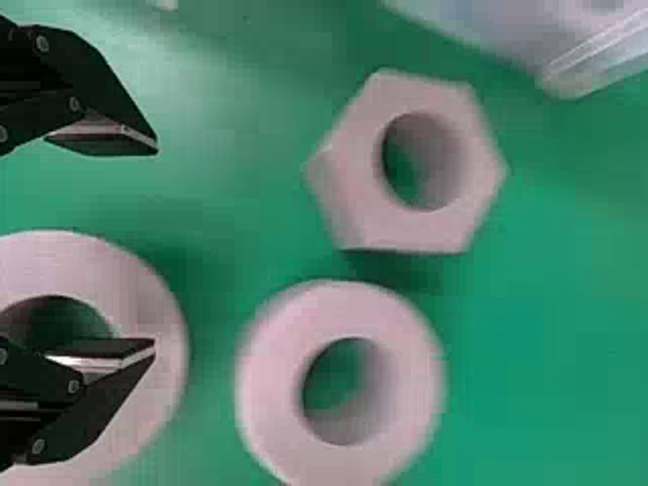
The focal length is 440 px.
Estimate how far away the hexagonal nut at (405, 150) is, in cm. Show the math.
Physical size: about 8.8 cm
Endpoints: (400, 252), (410, 76)
Size in pixels = sqrt((410 - 400)^2 + (252 - 76)^2) = 176 px
Depth = focal length * physical size / size in pixels = 440 * 8.8 / 176 = 22.0 cm
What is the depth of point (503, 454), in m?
0.283
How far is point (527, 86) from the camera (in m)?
0.295
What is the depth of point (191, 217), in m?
0.234
